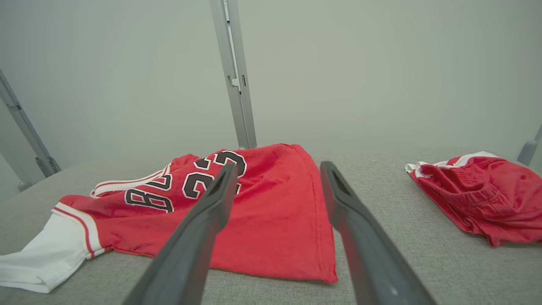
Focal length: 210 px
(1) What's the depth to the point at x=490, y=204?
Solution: 209 millimetres
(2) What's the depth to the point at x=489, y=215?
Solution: 210 millimetres
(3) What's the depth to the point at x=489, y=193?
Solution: 209 millimetres
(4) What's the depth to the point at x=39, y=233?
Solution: 300 millimetres
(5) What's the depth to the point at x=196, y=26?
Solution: 636 millimetres
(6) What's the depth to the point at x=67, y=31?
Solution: 688 millimetres
